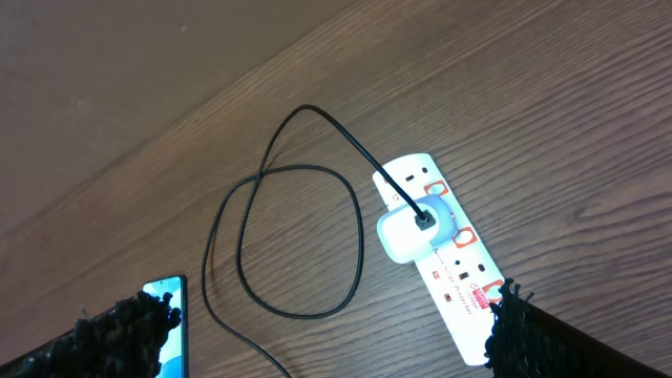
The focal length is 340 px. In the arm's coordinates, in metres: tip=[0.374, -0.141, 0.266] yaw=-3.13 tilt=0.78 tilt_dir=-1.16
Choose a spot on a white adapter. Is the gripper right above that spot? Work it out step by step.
White adapter: pixel (444, 247)
Spot straight below the gripper: (429, 295)
Error right in the image ≈ 0.017 m
Error up in the image ≈ 0.044 m
Image right, in the arm's axes = (cos(yaw), sin(yaw)) = (cos(-3.13), sin(-3.13)) = (-1.000, -0.012)
Image up, in the arm's axes = (-sin(yaw), cos(yaw)) = (0.012, -1.000)
Move = error right × image right + error up × image up = 0.017 × (-1.000, -0.012) + 0.044 × (0.012, -1.000) = (-0.016, -0.044) m
Goal = tip + move = (0.374, -0.141) + (-0.016, -0.044) = (0.358, -0.185) m
Length of the move = √((-0.016)² + (-0.044)²) = 0.047 m
Lined up (within 0.02 m)? 0.047 ≥ 0.02, so no
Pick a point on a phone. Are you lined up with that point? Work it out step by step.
Phone: pixel (171, 284)
Spot straight below the gripper: (429, 295)
Error right in the image ≈ -0.344 m
Error up in the image ≈ 0.007 m
Image right, in the arm's axes = (cos(yaw), sin(yaw)) = (cos(-3.13), sin(-3.13)) = (-1.000, -0.012)
Image up, in the arm's axes = (-sin(yaw), cos(yaw)) = (0.012, -1.000)
Move = error right × image right + error up × image up = -0.344 × (-1.000, -0.012) + 0.007 × (0.012, -1.000) = (0.344, -0.003) m
Goal = tip + move = (0.374, -0.141) + (0.344, -0.003) = (0.718, -0.144) m
Length of the move = √(0.344² + (-0.003)²) = 0.344 m
Lined up (within 0.02 m)? 0.344 ≥ 0.02, so no
